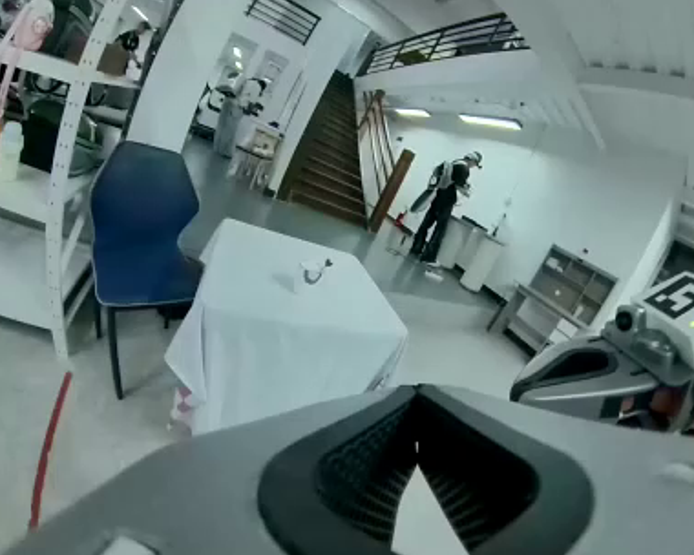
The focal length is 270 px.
Depth of the spot at pixel (559,77) from the viewer, in feet? Digits only.
=> 5.3
Assess if the spot at pixel (207,128) is at a larger distance from the camera than the spot at pixel (671,322).
=> Yes.
Estimate how far from the lens the spot at pixel (178,302) is. I need it in feet. Digits only.
=> 3.2
how far away is the spot at pixel (640,108) from the camera in this shot
I need it in feet. Digits only.
=> 4.5
How much distance separates the camera from the spot at pixel (344,376), in feet? Digits only.
=> 3.1
